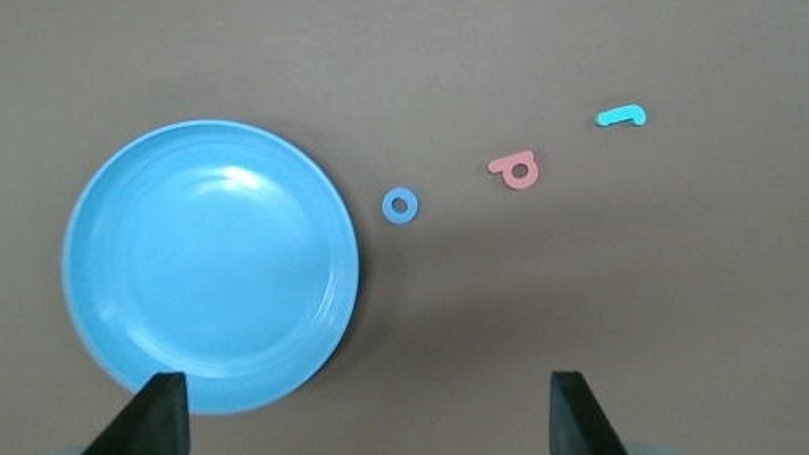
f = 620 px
(1) how far sideways is the blue plate at (211, 249) from the tool tip
Answer in centimeters. Return JSON. Count right as positive.
Solution: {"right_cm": -12.8}
(2) remaining gripper advance to the blue plate at (211, 249) (centimeters)? Return JSON.
Solution: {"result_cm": 26.2}
